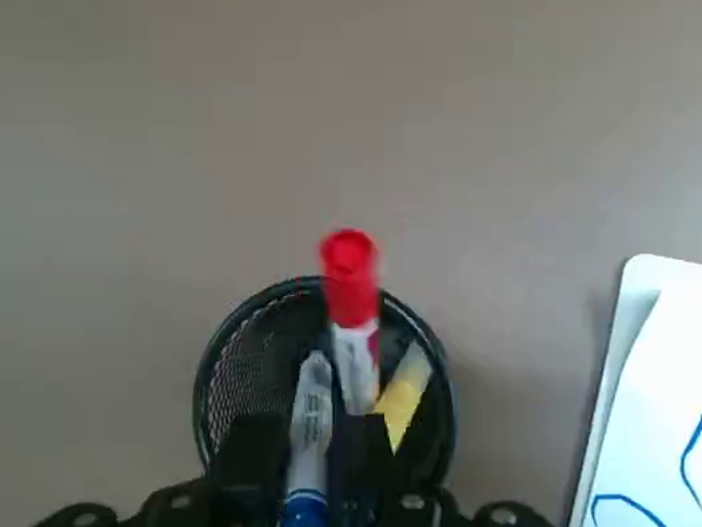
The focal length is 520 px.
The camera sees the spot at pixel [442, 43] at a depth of 273 millimetres.
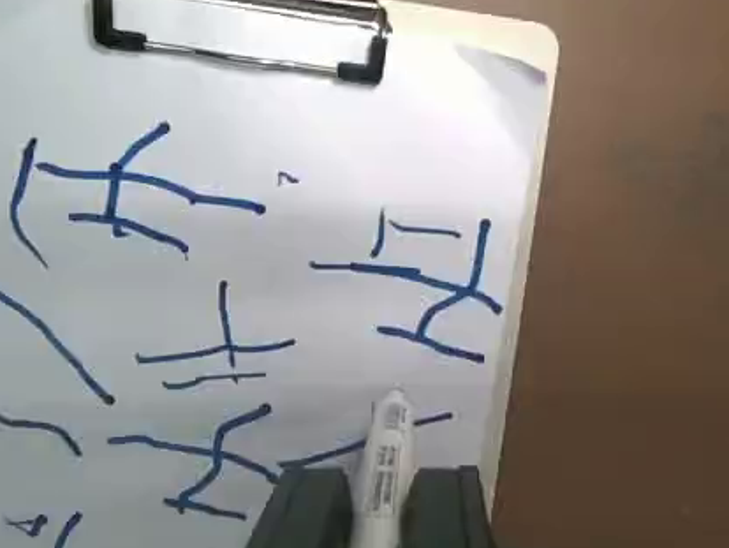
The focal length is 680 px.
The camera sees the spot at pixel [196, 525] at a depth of 267 millimetres.
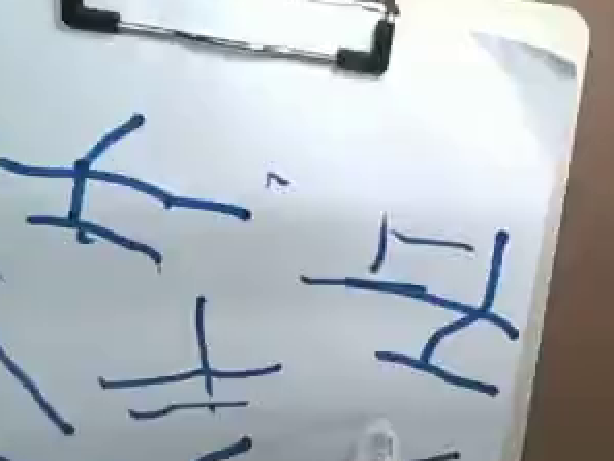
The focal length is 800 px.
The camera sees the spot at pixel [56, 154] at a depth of 252 millimetres.
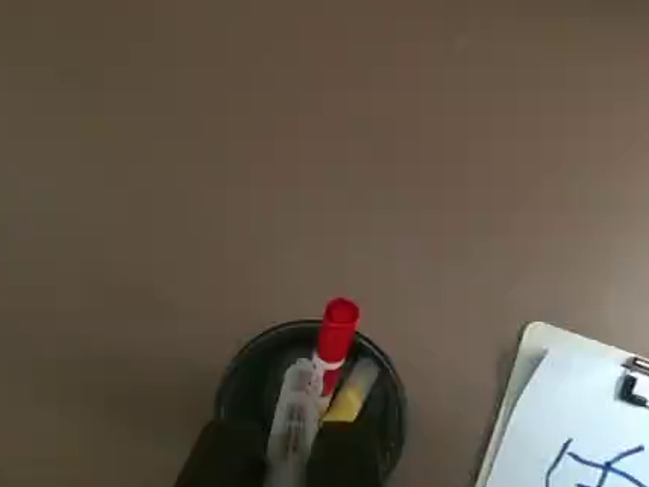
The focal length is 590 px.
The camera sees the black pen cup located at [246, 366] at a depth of 272 millimetres.
